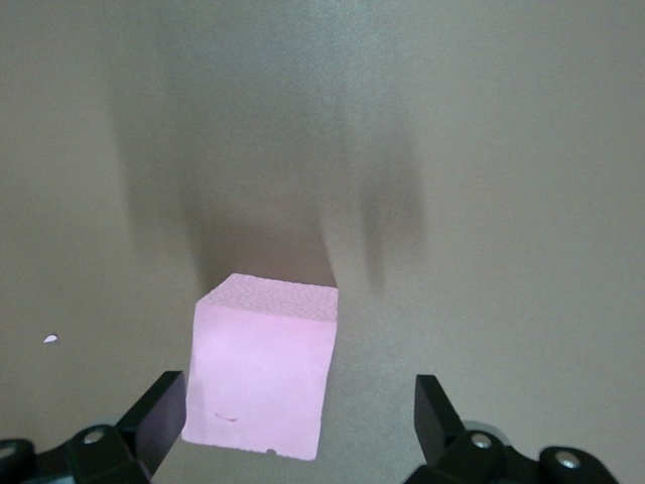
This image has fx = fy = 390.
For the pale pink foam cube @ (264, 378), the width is 5.8 cm.
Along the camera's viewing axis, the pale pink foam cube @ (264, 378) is 16.4 cm out.
